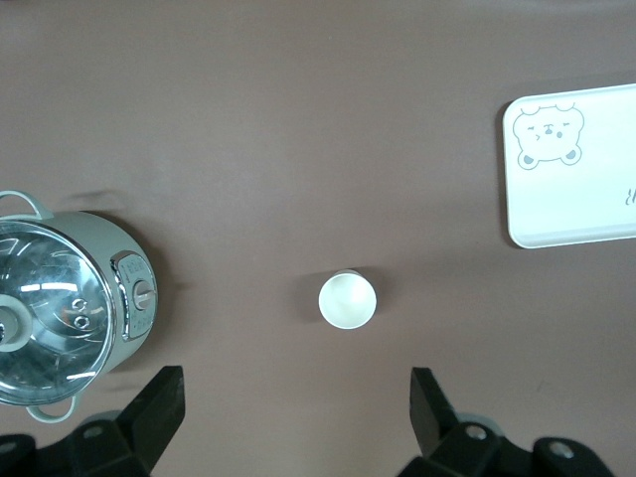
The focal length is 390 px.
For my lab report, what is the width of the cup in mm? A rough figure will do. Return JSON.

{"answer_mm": 78}

